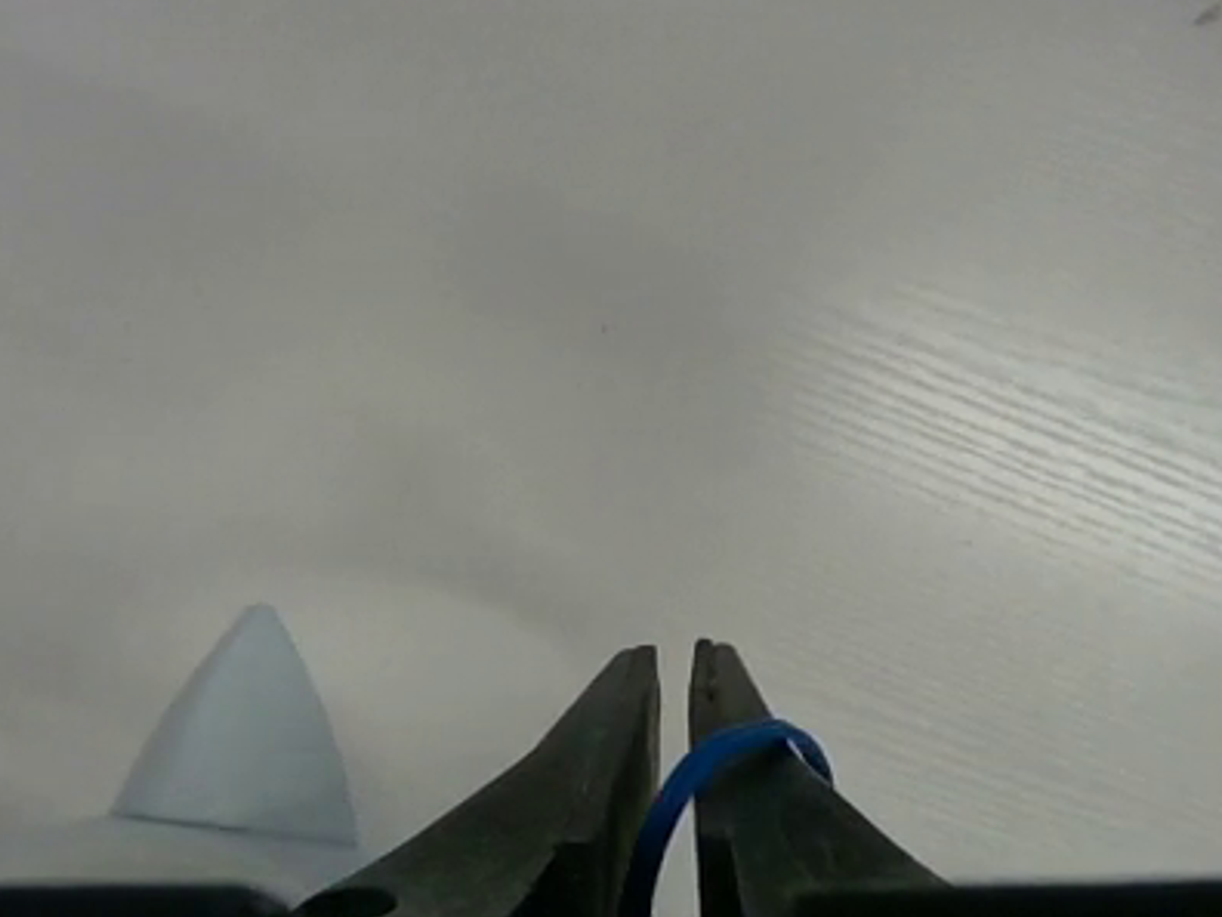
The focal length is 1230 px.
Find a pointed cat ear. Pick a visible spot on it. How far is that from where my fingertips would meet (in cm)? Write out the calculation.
Where the fingertips would meet: pixel (676, 673), depth ~ 14.9 cm
Pointed cat ear: pixel (242, 754), depth ~ 34.7 cm
Ahead = object depth - fingertip depth = 34.7 - 14.9 = 19.8 cm
Right of the fingertips ~ -13.1 cm
Down from the fingertips ~ 4.9 cm
Straight-line distance = sqrt(ahead**2 + right**2 + down**2) = sqrt(19.8**2 + (-13.1)**2 + 4.9**2) = 24.2 cm
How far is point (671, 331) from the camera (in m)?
0.355
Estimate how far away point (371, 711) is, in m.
0.347
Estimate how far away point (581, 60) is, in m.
0.362
